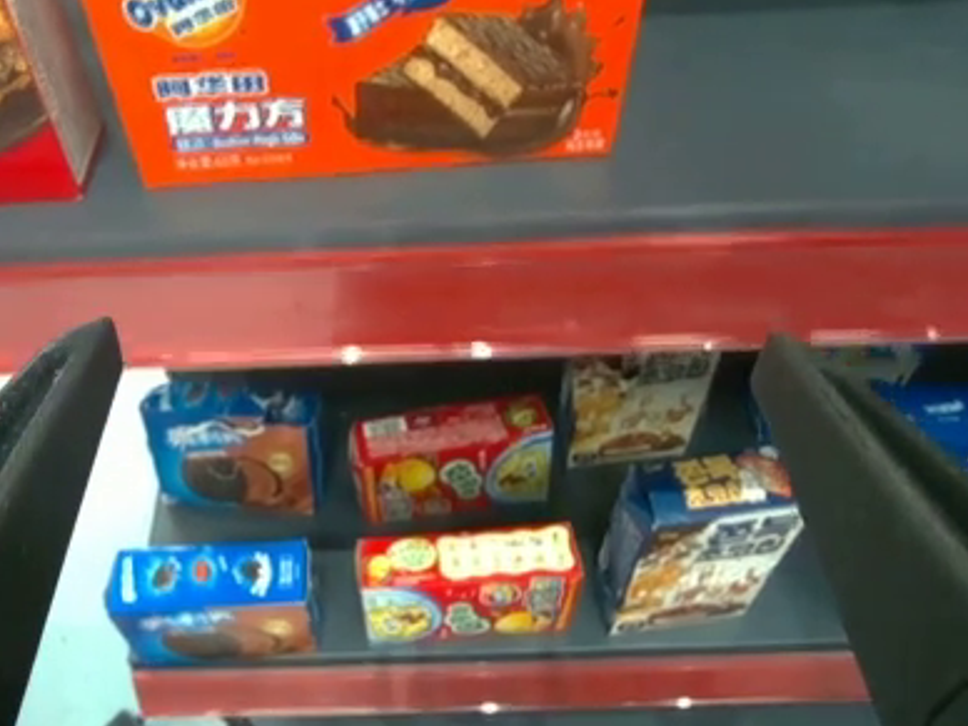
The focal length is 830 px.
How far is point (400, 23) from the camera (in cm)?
24.6
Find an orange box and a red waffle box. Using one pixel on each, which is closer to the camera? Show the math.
Orange box: pixel (390, 56), depth ≈ 25.4 cm
Red waffle box: pixel (452, 457), depth ≈ 59.0 cm
Depths: 25.4 < 59.0
Closer: orange box
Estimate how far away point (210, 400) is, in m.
0.594
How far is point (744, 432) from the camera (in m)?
0.651
